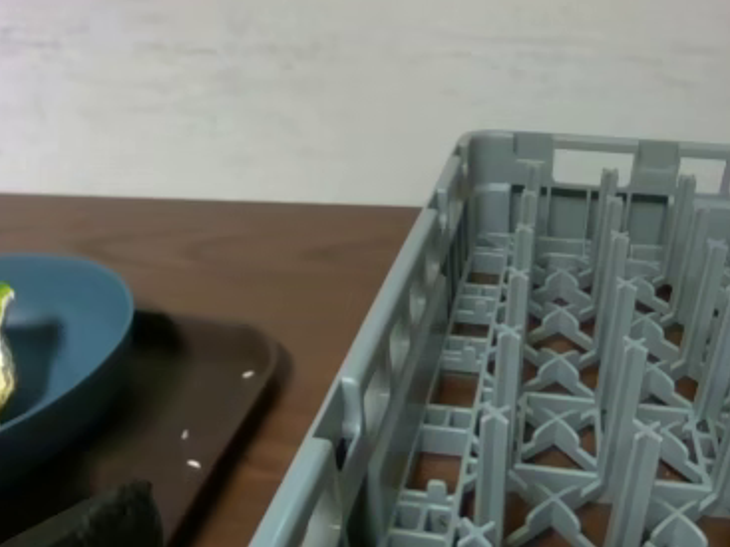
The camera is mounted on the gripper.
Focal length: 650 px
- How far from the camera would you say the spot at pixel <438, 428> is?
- about 32.6 centimeters
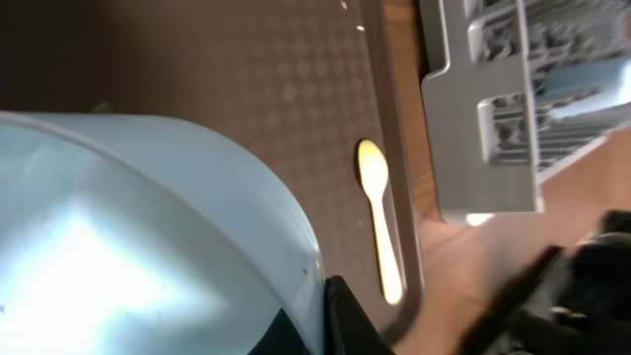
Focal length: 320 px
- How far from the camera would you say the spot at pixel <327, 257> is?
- about 27.6 centimeters
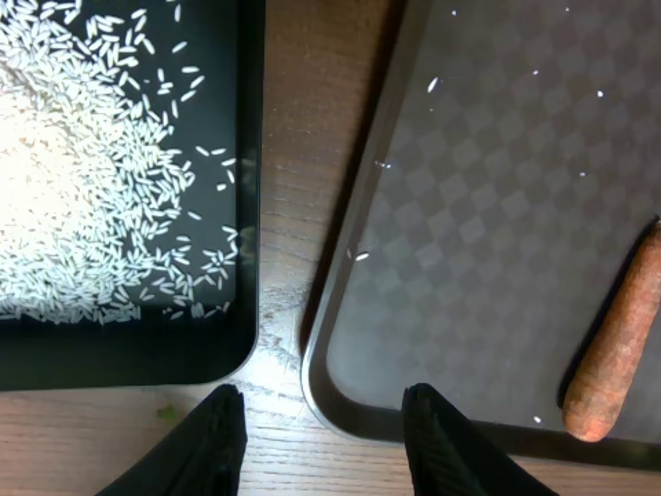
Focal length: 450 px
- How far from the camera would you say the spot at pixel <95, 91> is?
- about 17.8 centimeters
